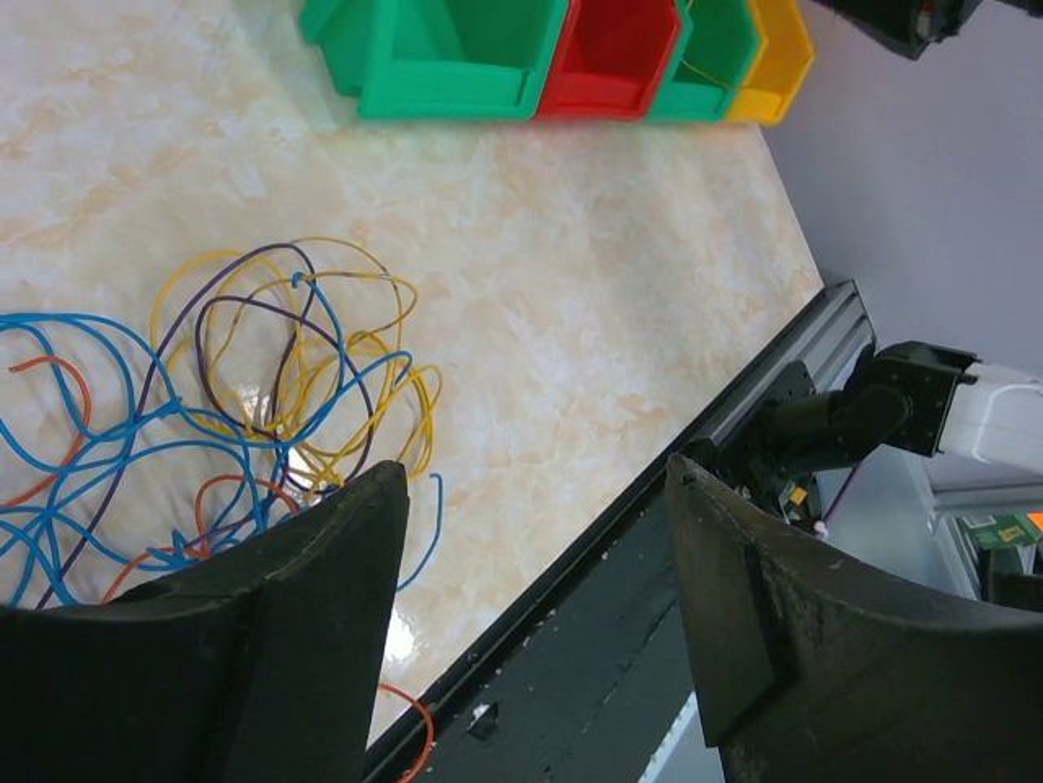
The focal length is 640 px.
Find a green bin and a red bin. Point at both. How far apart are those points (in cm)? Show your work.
Green bin: pixel (364, 39), depth ≈ 29.6 cm
Red bin: pixel (616, 44), depth ≈ 45.3 cm
Gap across the image ≈ 16.3 cm
Depth gap = 45.3 − 29.6 = 15.7 cm
Total distance = √(gap across the image² + depth gap²) = √(16.3² + 15.7²) = 22.6 cm
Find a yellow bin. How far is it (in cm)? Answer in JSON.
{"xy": [766, 97], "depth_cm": 58.3}
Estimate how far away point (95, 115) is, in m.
0.251
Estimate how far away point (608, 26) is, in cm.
45.3
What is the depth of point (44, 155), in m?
0.237
